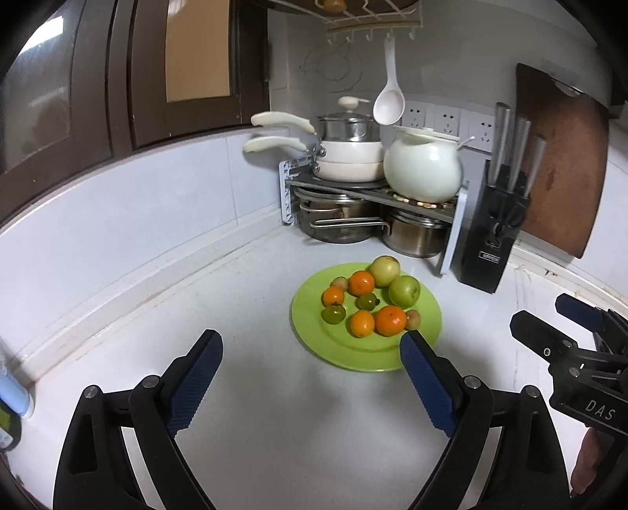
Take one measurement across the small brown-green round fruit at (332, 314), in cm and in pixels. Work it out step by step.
Real size ≈ 3.4 cm
Opposite edges: (321, 314), (345, 314)
Size in the image = 345 - 321 = 24 px
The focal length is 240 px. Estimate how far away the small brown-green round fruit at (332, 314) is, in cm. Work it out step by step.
Distance from the camera = focal length × real size / size in the image = 240 × 3.4 / 24 = 34.0 cm
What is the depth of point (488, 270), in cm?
35.9
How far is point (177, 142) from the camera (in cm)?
38.2
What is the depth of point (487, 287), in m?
0.371
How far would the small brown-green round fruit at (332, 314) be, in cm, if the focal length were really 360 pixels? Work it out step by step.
Distance from the camera = focal length × real size / size in the image = 360 × 3.4 / 24 = 51.0 cm
